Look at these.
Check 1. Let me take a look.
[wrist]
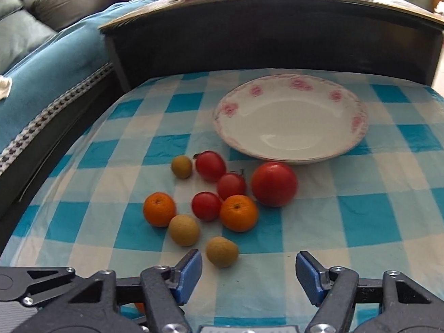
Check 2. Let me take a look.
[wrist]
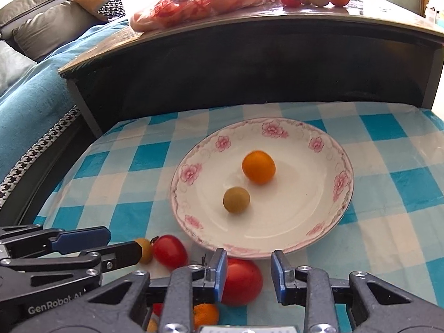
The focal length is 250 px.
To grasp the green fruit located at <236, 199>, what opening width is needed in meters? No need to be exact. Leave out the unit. 0.03
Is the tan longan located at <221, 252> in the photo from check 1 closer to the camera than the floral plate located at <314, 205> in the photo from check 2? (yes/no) Yes.
